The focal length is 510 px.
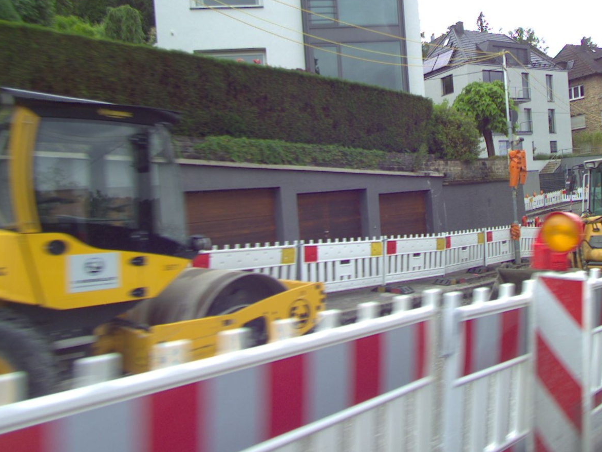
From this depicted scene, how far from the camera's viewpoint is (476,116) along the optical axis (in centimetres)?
1699

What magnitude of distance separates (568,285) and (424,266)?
3.93 meters

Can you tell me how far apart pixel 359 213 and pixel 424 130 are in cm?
369

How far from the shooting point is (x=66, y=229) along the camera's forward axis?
14.5ft

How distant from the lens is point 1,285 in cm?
405

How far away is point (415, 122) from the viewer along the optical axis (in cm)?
1448

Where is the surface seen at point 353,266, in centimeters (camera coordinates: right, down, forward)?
(106, 77, 1006)

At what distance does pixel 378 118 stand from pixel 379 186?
187 centimetres

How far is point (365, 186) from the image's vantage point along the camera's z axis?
41.0ft

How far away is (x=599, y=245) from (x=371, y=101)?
22.0 feet

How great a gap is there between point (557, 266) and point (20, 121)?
7.12m

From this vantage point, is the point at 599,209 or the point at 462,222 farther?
the point at 462,222

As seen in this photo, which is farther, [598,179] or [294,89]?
[294,89]

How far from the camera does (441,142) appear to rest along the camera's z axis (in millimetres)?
15379

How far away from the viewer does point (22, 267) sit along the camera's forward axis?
13.7 ft

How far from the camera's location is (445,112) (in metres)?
15.2

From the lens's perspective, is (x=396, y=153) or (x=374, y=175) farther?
(x=396, y=153)

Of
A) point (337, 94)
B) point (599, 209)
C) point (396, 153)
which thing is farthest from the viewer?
point (396, 153)

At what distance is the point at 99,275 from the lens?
15.1ft

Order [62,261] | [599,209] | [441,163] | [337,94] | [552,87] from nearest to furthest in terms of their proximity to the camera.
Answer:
1. [62,261]
2. [599,209]
3. [337,94]
4. [441,163]
5. [552,87]

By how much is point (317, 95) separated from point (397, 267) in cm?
428

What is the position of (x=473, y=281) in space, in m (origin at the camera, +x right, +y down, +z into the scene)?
(4.29, 1.31, 12.27)

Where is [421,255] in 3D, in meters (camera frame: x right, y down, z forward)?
(2.77, 0.65, 11.39)
